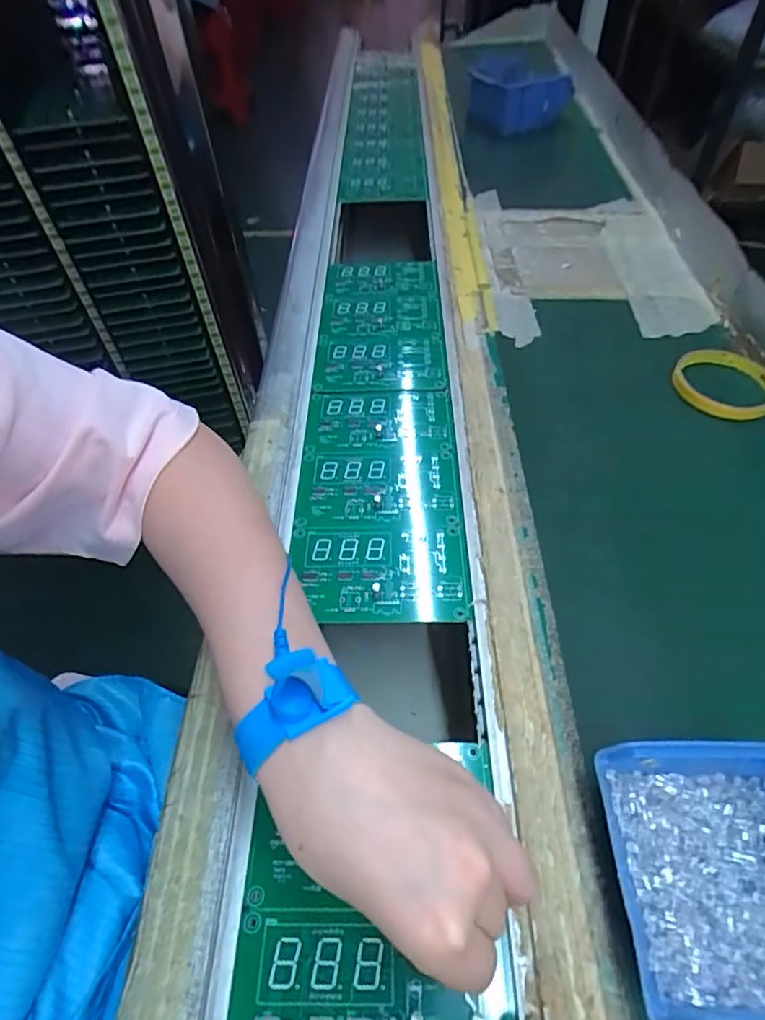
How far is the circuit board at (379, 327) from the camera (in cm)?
58.6
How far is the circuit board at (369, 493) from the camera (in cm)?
43.5
